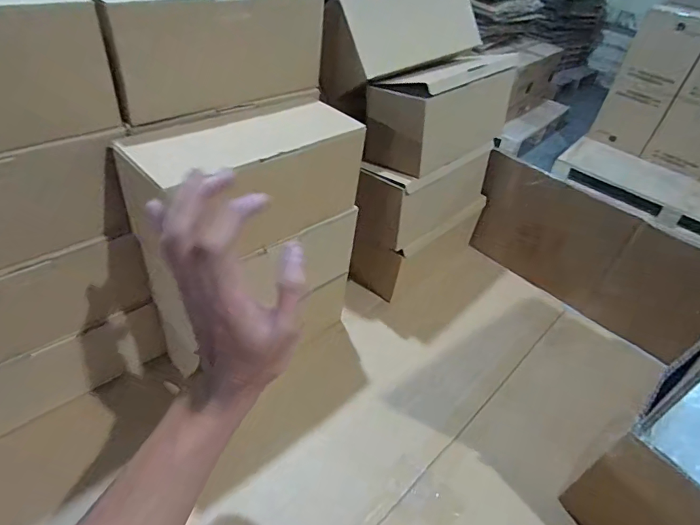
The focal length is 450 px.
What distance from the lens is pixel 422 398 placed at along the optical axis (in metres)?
0.558

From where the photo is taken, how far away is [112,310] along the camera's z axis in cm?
46.3

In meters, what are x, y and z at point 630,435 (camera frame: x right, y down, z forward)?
(0.244, 0.150, 0.389)

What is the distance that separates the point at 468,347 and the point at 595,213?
27.2 cm

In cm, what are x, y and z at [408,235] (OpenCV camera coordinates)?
(7.9, -3.6, 60.0)

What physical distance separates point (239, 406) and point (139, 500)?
8.4 centimetres

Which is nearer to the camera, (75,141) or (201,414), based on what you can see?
(201,414)

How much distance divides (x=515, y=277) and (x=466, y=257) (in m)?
0.087

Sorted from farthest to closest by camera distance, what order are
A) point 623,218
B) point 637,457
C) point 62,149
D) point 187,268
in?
point 623,218, point 637,457, point 62,149, point 187,268

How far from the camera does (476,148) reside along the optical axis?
0.640m

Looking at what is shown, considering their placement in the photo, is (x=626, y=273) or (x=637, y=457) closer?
(x=637, y=457)

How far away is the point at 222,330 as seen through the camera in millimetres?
294

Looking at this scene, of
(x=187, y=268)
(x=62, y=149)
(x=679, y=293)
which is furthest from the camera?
(x=679, y=293)

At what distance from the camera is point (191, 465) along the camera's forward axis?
1.029 ft

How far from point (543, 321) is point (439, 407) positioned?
0.242 m

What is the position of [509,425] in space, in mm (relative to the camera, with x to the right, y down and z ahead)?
(193, 197, 541)

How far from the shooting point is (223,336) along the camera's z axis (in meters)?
0.296

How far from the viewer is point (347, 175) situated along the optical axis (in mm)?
468

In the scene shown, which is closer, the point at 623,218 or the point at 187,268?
the point at 187,268

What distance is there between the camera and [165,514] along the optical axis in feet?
0.999

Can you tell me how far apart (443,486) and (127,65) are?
0.501 meters

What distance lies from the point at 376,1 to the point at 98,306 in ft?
1.480

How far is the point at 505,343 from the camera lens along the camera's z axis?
2.103 feet
